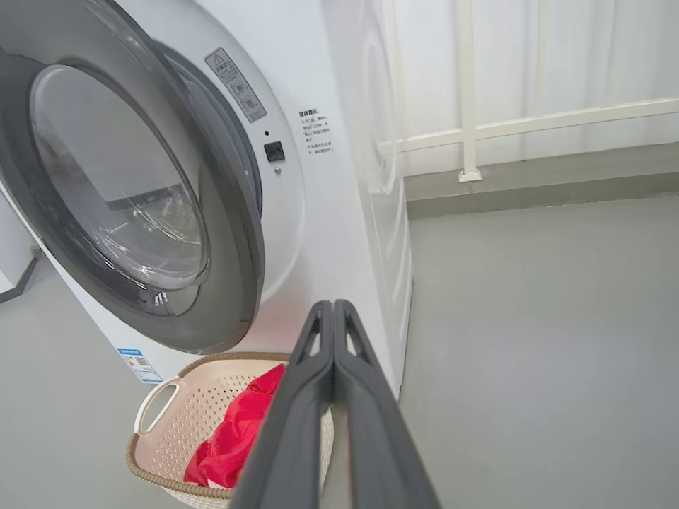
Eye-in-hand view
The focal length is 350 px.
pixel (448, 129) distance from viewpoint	126cm.
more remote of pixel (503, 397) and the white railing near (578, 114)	The white railing near (578, 114).
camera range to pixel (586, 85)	114cm.
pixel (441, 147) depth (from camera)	131cm.
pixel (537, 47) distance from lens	111cm.
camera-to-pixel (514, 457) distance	50cm.
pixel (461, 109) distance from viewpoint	122cm.
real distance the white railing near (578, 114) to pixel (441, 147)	43cm.
